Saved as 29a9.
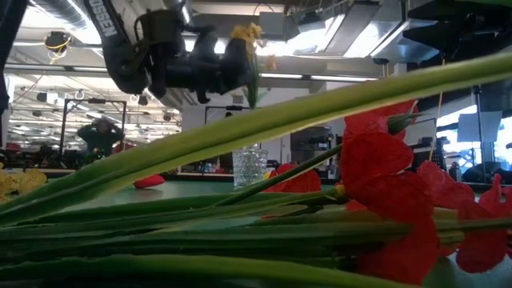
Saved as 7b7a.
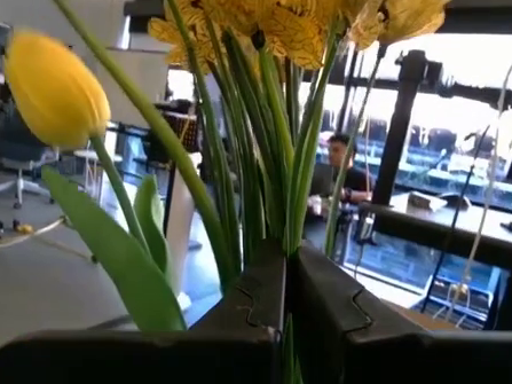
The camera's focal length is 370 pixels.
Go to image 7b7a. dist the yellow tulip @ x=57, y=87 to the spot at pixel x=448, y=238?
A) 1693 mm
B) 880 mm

B

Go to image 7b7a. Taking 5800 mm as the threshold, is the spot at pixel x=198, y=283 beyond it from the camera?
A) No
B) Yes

A

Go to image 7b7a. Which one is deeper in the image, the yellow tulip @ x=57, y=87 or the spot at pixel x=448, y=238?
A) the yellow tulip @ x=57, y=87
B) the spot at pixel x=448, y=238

B

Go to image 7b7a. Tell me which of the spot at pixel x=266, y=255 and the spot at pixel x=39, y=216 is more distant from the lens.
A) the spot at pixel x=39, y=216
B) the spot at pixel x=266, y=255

A

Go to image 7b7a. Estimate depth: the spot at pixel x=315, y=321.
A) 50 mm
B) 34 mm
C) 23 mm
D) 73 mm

D

